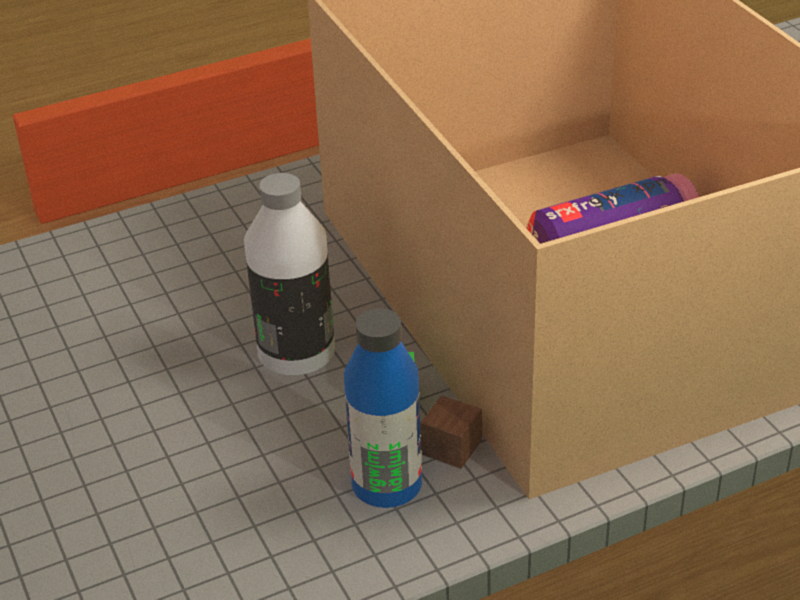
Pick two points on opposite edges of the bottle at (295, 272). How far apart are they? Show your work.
Actual size: about 6.1 cm
Endpoints: (248, 277), (328, 270)
Size in the image = sqrt((328 - 248)^2 + (277 - 270)^2) = 80 px
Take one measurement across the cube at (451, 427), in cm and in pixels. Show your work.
Actual size: about 4.5 cm
Endpoints: (440, 460), (461, 402)
Size in the image = sqrt((461 - 440)^2 + (460 - 402)^2) = 62 px
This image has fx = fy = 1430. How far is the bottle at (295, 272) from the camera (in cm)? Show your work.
Depth = focal length * actual size / size in the image = 1430 * 6.1 / 80 = 109.0 cm
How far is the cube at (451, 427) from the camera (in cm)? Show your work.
Depth = focal length * actual size / size in the image = 1430 * 4.5 / 62 = 103.8 cm
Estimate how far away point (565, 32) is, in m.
1.297
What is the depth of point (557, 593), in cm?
199.1
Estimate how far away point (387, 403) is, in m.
0.951
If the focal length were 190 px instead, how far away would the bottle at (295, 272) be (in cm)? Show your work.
Depth = focal length * actual size / size in the image = 190 * 6.1 / 80 = 14.5 cm
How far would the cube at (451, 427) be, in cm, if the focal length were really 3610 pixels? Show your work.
Depth = focal length * actual size / size in the image = 3610 * 4.5 / 62 = 262.0 cm
